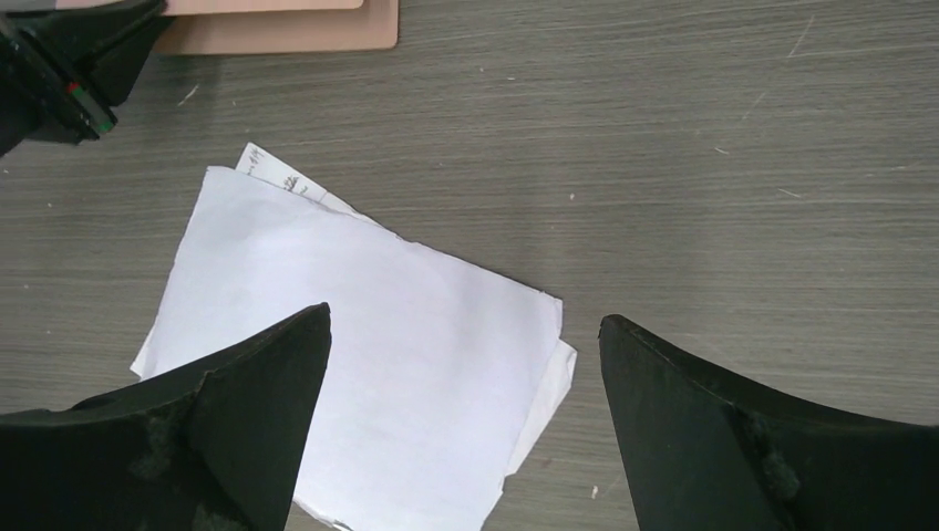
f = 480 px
Question: Which way should I jog the tool to line it up with the sheets at pixel [365, 344], left or right? Tell me briefly.
Answer: That's left.

Question: In the direction the gripper is pointing, how far off is the sheets at pixel [365, 344]? Tell me briefly.
Answer: 9.4 centimetres ahead.

Question: Does the folder at pixel [277, 33] lie closer than 50 centimetres to the tips of the claw? (Y/N)
Answer: Y

